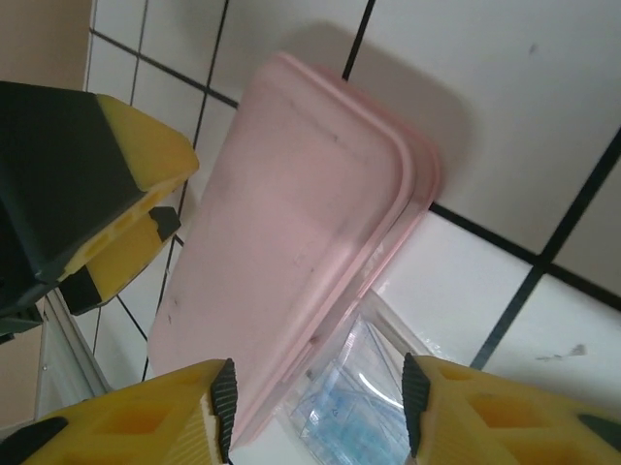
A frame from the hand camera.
how far away is pixel (96, 117) from the camera in this shot
[mm] 118
Checking: how far is pixel (107, 124) from my camera right now in mm? 119
From the camera, how far is pixel (274, 262) in mm? 153
Would you say pixel (293, 132) sits under 300 millimetres away from the camera? Answer yes or no. yes
Camera distance of pixel (386, 187) in mm? 118
